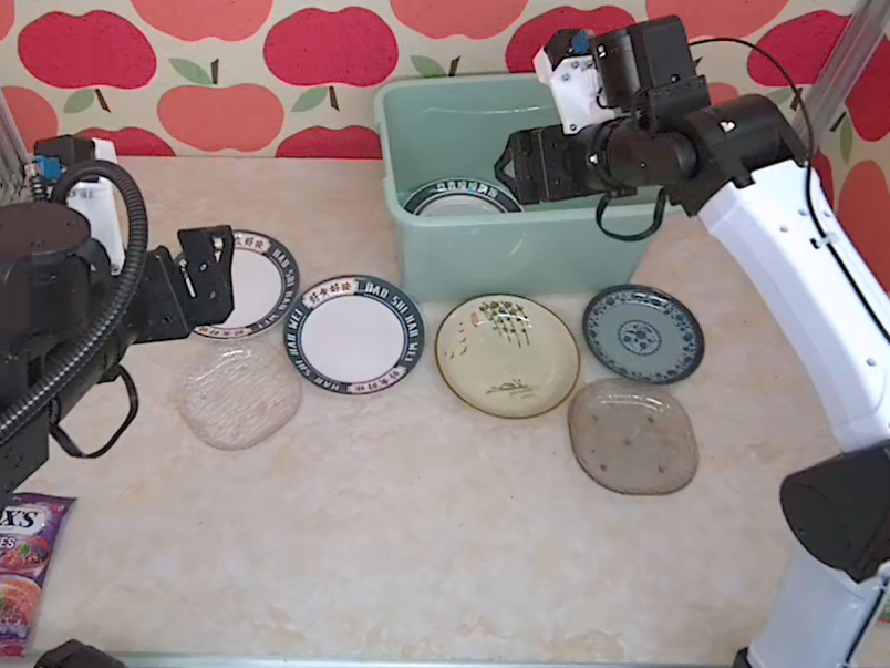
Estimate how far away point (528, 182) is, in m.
0.727
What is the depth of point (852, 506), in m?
0.483
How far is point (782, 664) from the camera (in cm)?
63.5
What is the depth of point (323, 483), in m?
0.919
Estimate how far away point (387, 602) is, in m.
0.843
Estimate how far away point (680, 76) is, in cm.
59.8
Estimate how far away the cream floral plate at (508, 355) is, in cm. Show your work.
Edge pixels: (435, 355), (580, 355)
Physical span ~ 17.8 cm
Span in the image = 580 - 435 = 145 px
Focal length ~ 810 px
Distance = focal length * physical span / span in the image = 810 * 17.8 / 145 = 99.4 cm
